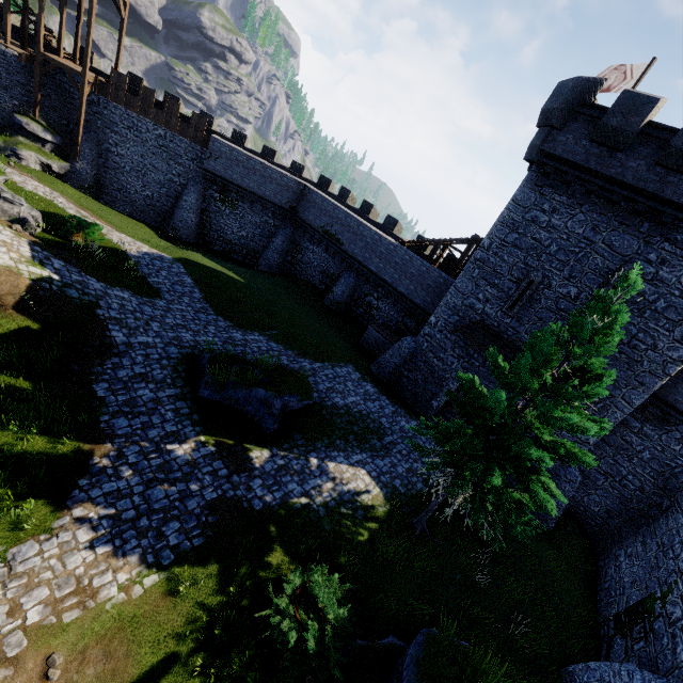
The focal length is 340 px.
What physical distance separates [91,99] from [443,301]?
30.5 meters

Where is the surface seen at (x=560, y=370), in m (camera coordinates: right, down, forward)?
(6.18, 0.83, 9.62)

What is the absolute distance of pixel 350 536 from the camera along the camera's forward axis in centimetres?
1130

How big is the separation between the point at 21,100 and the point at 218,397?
30.0 meters

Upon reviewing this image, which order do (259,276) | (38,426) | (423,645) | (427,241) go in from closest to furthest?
(423,645), (38,426), (427,241), (259,276)

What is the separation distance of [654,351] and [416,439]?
426 inches

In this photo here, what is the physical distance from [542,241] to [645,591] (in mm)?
14835

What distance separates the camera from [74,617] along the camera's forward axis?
701 centimetres

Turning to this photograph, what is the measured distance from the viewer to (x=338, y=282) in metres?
27.2

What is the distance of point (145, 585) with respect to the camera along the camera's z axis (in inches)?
313

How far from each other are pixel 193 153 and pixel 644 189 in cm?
2973

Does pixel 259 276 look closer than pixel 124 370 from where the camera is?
No

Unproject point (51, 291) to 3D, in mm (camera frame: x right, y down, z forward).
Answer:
(-10334, -1770, 12180)

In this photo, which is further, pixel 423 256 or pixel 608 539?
pixel 423 256

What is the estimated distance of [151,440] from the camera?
10.9 metres

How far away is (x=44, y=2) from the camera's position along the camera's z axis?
22594 millimetres

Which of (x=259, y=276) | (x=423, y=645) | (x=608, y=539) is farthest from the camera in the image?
(x=259, y=276)

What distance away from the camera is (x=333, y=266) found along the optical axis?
1122 inches

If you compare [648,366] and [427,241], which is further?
[427,241]

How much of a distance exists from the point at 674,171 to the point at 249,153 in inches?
1066

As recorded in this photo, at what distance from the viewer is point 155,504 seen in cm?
942

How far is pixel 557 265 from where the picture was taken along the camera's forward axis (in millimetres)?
15906

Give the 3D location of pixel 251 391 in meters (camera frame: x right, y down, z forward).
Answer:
(-3.41, 1.88, 12.91)
